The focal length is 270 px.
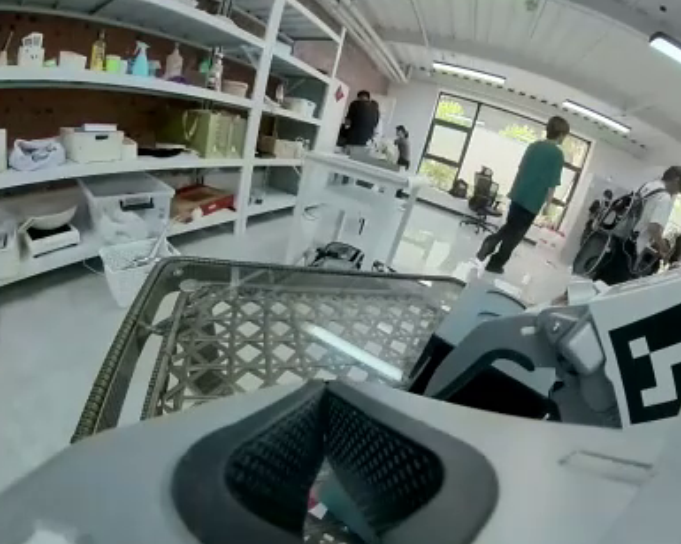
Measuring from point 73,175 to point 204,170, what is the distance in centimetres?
134.1

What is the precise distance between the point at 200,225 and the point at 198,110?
0.759 metres

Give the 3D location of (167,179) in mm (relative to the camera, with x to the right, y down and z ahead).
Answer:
(-1370, -727, 1786)

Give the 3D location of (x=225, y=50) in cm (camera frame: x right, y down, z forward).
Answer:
(-87.8, -174.4, 157.7)

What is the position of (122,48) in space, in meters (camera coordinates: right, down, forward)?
(-1.342, -1.392, 1.016)

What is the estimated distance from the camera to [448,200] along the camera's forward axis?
5492mm

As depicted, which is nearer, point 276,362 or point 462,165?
point 276,362

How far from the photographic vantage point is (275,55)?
1537mm

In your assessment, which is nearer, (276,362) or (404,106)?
(276,362)

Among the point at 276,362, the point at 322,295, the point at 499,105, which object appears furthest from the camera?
the point at 499,105

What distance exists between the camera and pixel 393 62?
3834 mm

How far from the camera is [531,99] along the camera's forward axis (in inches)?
160.10

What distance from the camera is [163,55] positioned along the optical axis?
1.273 m

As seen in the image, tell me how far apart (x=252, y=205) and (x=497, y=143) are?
16.775ft

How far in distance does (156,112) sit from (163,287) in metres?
1.930

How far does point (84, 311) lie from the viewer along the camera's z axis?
0.924m

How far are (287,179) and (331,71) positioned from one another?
122.8 centimetres

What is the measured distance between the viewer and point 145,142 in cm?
149.5

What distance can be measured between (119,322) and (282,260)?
1109mm

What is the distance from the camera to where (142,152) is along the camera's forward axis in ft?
4.022

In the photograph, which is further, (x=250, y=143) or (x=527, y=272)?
(x=527, y=272)

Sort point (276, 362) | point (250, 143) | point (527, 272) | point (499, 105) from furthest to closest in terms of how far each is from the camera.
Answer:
point (499, 105) → point (527, 272) → point (250, 143) → point (276, 362)

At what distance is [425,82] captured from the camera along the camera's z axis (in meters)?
4.655
